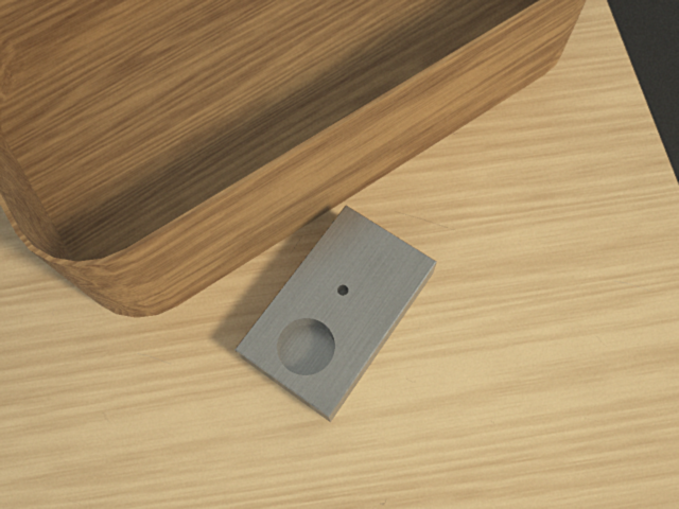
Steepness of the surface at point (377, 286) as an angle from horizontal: 0 degrees
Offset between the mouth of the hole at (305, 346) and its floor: 0.010 meters
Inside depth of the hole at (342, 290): 0.006 meters
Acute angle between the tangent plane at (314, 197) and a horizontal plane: 90 degrees
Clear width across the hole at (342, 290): 0.004 meters
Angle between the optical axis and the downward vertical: 22 degrees
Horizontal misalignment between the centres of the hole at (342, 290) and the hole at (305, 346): 0.026 meters
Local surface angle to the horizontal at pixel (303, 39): 0 degrees
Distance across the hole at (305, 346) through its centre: 0.022 meters
